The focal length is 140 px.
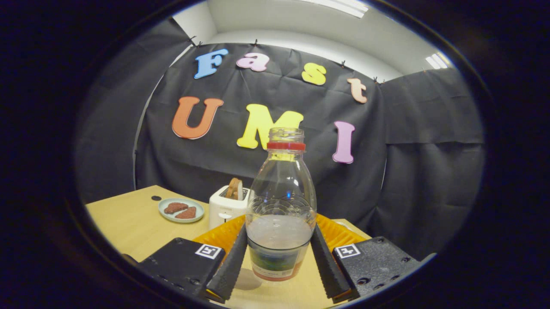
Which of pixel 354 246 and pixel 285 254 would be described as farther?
pixel 285 254

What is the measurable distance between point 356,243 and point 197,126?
0.894 metres

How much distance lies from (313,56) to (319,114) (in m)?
0.666

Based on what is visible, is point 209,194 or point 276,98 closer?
point 209,194

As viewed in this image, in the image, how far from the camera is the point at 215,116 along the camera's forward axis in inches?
28.88

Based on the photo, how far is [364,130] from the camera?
0.848 metres

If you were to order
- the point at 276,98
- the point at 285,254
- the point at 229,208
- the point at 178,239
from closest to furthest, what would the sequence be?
the point at 178,239 < the point at 285,254 < the point at 229,208 < the point at 276,98

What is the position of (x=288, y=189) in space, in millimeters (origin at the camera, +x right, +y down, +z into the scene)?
(6, 24, 95)

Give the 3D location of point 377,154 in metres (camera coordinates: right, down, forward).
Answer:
(0.712, -0.041, 0.850)

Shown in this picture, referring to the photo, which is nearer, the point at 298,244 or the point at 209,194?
the point at 298,244

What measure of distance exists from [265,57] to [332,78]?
54.0 cm

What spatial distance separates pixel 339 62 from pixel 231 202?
143.4 centimetres

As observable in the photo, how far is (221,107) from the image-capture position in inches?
29.12

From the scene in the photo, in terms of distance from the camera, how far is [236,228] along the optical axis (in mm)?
105

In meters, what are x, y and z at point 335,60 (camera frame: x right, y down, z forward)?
(0.504, -1.022, 0.880)

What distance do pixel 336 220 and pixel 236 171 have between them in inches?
25.04

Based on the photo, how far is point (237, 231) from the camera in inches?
3.94

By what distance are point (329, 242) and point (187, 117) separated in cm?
94.9

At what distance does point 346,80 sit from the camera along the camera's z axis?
0.865 meters

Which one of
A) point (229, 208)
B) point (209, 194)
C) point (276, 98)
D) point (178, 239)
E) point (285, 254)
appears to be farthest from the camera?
point (276, 98)

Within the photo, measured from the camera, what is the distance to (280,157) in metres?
0.101

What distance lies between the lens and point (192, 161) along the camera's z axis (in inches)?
27.62

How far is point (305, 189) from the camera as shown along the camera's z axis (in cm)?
9.9
